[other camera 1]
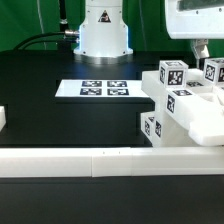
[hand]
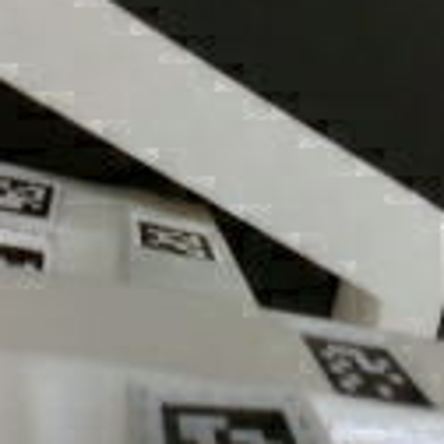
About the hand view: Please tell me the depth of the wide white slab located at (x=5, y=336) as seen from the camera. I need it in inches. 3.5
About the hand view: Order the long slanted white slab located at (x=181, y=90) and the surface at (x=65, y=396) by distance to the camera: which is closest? surface at (x=65, y=396)
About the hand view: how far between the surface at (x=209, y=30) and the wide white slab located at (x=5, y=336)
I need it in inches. 4.4
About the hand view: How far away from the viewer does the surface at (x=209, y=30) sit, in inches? 7.3
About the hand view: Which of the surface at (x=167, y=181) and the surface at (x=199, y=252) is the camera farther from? surface at (x=167, y=181)
